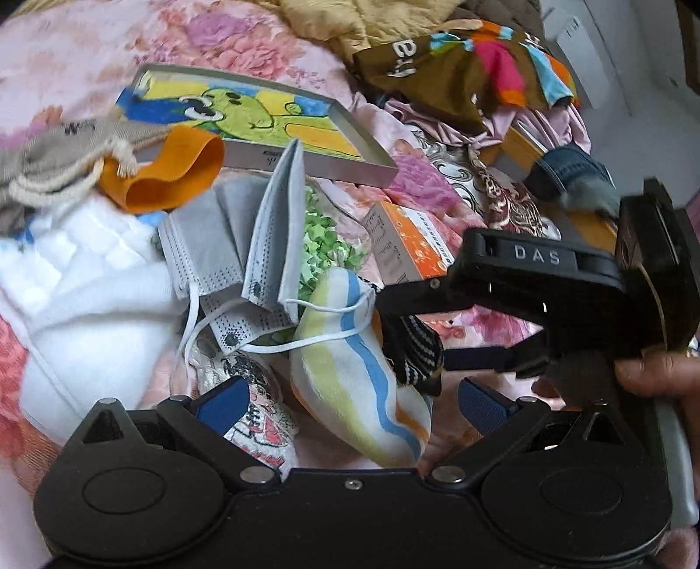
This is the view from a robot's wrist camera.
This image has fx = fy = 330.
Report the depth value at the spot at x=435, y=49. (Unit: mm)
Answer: Around 576 millimetres.
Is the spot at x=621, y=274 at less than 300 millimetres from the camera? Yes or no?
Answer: Yes.
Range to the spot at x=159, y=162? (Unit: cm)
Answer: Around 16.1 centimetres.
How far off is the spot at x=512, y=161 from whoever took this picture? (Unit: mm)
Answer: Around 591 millimetres.
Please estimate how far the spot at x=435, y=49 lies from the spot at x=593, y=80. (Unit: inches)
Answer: Around 62.0 inches.
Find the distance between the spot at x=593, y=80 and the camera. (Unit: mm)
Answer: Around 1208 millimetres.
